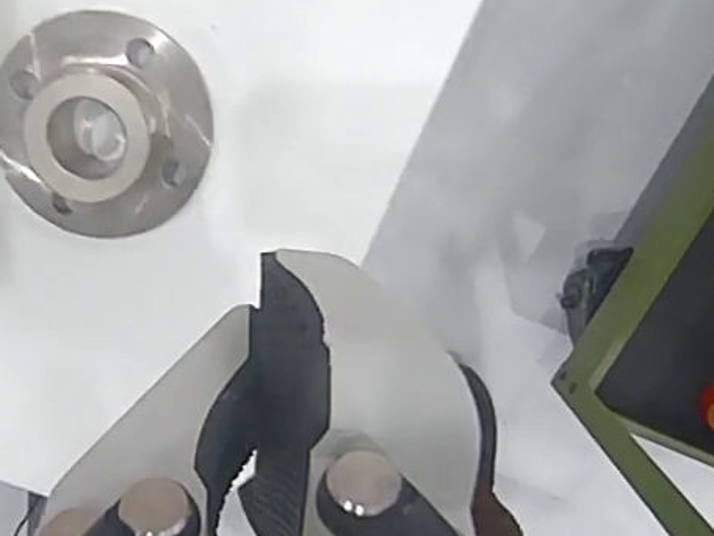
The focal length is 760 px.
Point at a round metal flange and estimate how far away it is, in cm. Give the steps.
Pixel: (97, 107)
Opposite edges: (100, 11), (100, 237)
Size in the image = 237 - 11 = 226 px
Real size ≈ 5.5 cm
Depth = focal length * real size / size in the image = 760 * 5.5 / 226 = 18.5 cm
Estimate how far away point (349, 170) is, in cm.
19.3
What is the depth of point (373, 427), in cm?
9.5
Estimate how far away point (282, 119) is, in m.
0.189
